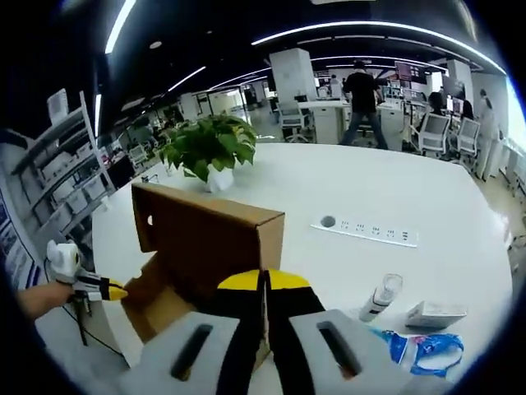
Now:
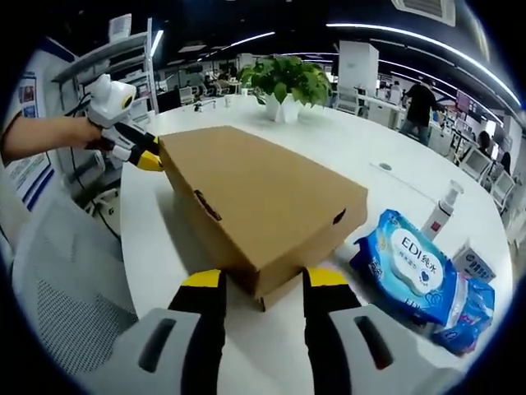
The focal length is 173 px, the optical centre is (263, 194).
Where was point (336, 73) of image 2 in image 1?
[274, 88]
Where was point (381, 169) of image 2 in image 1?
[323, 230]
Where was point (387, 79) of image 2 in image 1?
[324, 74]
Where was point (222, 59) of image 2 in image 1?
[164, 106]
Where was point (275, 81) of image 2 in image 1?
[194, 157]
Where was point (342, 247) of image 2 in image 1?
hidden
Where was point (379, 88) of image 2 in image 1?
[319, 86]
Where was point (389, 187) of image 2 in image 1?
[331, 254]
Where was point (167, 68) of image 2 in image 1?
[115, 129]
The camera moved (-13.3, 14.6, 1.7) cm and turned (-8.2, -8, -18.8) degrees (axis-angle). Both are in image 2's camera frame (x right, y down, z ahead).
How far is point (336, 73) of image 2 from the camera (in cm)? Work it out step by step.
Match in image 1: (274, 88)
Lens distortion: too large to triangulate
Depth ~ 420.1 cm
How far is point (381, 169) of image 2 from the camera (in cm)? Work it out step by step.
Match in image 1: (323, 230)
Lens distortion: too large to triangulate
Depth ~ 37.5 cm
